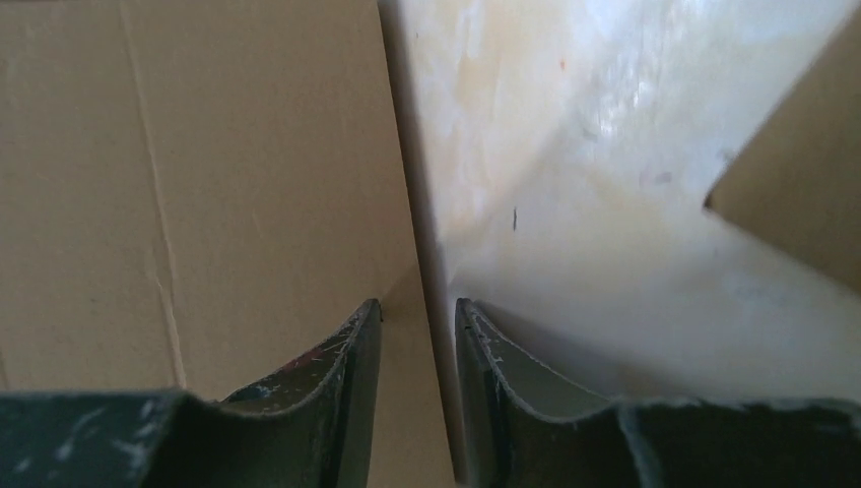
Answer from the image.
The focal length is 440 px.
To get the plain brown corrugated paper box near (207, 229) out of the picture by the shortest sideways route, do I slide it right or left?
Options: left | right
left
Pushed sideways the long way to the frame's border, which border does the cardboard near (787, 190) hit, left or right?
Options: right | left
left
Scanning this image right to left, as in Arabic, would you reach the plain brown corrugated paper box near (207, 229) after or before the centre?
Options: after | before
after
